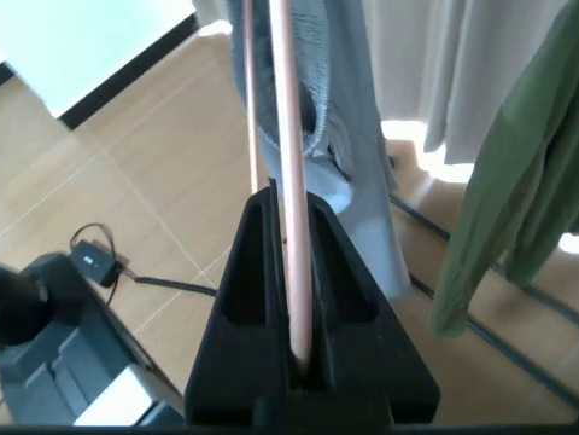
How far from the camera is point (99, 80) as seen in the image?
182.9 cm

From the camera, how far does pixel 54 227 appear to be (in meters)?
1.538

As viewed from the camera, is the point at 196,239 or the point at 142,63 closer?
the point at 196,239

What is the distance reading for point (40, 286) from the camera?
1.439ft

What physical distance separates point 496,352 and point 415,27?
0.718 meters

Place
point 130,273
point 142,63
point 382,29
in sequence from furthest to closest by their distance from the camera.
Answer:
point 142,63 → point 130,273 → point 382,29

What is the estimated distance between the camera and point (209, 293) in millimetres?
1210

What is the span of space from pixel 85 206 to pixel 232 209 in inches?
26.55

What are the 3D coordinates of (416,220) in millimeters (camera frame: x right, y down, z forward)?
(338, 8, 1089)

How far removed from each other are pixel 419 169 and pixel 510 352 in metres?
0.501

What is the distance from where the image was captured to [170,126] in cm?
160.9

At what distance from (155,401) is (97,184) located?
4.663ft

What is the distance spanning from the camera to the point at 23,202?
1.666m

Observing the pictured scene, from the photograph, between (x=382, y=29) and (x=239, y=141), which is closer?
(x=382, y=29)

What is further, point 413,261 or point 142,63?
point 142,63

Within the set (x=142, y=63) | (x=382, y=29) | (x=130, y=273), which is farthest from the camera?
(x=142, y=63)

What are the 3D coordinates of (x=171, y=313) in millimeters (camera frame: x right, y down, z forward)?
(-372, 303, 1213)

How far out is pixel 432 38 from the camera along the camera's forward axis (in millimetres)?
770

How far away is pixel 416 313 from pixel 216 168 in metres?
0.842

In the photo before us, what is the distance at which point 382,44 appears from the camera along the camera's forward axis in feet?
2.746

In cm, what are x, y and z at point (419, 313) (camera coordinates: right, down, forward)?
(31.6, 23.6, 99.6)

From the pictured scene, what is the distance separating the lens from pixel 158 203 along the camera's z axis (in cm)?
144.1

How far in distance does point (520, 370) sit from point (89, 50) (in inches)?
77.75
